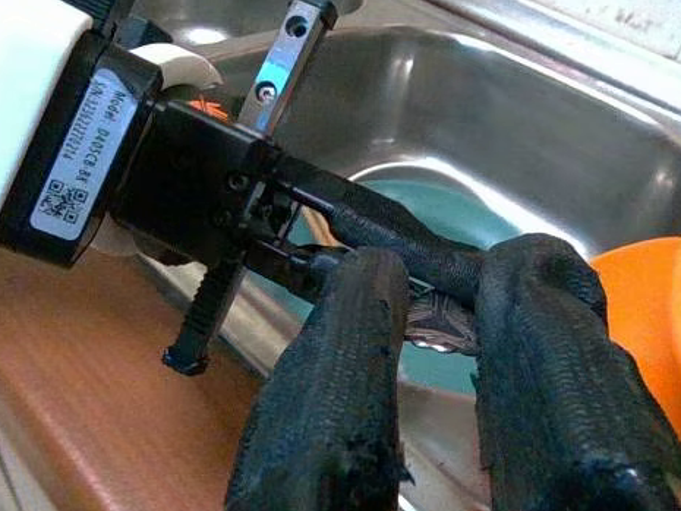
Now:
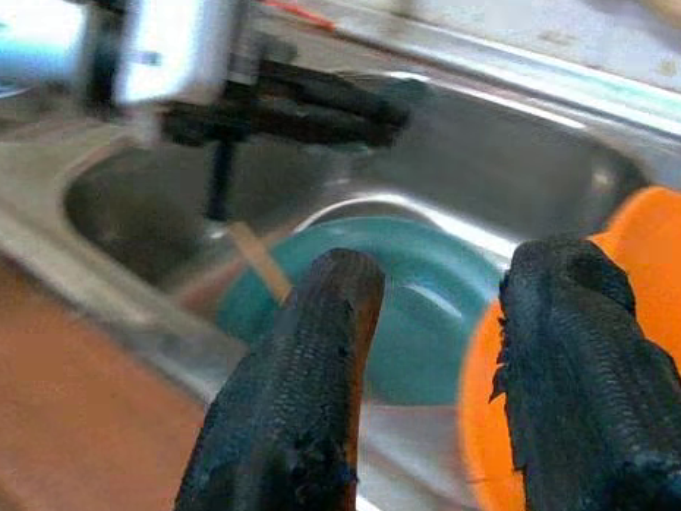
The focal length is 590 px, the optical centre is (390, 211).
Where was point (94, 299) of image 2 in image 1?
hidden
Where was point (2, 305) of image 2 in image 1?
hidden
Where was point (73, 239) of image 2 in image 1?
hidden
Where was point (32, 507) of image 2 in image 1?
[59, 437]
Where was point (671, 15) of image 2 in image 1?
out of view
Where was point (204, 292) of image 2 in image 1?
hidden
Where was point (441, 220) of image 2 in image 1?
[487, 196]
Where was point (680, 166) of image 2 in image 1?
out of view
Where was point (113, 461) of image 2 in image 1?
[141, 403]
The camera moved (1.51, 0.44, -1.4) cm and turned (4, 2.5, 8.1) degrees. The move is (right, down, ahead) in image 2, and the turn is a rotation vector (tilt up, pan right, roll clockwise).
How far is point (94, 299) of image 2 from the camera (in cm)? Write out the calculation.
Same point in image 1: hidden, so can't triangulate
Depth by eye ≈ 29.3 cm
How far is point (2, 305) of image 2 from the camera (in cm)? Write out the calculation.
Same point in image 1: hidden, so can't triangulate
Depth by eye ≈ 29.0 cm
